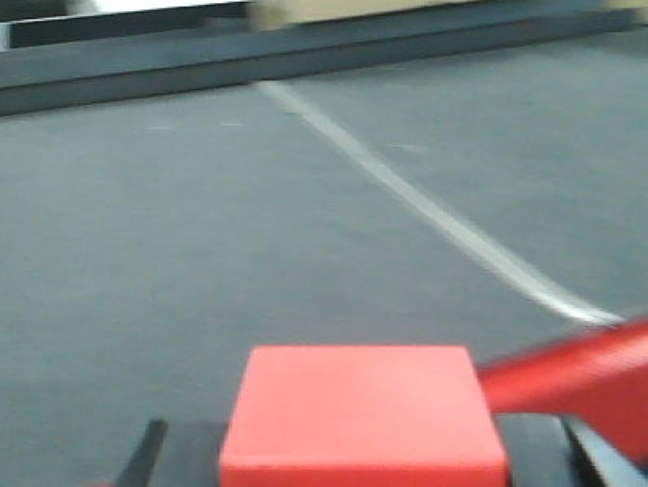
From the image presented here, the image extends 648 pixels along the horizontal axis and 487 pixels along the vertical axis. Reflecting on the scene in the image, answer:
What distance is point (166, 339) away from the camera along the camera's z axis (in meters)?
0.601

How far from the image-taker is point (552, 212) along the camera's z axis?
76.6cm

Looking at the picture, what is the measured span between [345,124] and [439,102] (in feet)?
0.496

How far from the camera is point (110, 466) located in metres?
0.476

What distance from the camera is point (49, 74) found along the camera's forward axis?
1.199 meters

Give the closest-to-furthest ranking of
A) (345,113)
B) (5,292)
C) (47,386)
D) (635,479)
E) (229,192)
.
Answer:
(635,479) < (47,386) < (5,292) < (229,192) < (345,113)

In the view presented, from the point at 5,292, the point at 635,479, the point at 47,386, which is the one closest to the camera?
the point at 635,479

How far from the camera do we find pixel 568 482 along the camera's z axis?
0.090 metres

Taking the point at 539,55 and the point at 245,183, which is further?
the point at 539,55

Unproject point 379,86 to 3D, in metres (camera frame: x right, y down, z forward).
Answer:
(0.086, -0.241, 1.221)

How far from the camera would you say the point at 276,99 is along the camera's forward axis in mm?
1197

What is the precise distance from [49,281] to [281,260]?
202mm

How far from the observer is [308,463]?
0.284ft

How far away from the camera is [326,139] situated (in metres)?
1.008

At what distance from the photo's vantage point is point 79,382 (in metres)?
0.558

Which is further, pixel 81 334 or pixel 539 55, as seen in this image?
pixel 539 55

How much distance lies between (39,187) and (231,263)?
1.081 feet

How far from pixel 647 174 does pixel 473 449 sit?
81.4 cm

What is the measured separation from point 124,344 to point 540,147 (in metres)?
0.550

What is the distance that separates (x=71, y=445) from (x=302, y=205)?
38.4cm

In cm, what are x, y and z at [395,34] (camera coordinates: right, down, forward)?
(11.8, -34.3, 131.1)

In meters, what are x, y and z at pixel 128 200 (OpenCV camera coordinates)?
(-0.209, -0.046, 0.865)

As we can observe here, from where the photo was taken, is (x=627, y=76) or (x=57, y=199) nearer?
(x=57, y=199)
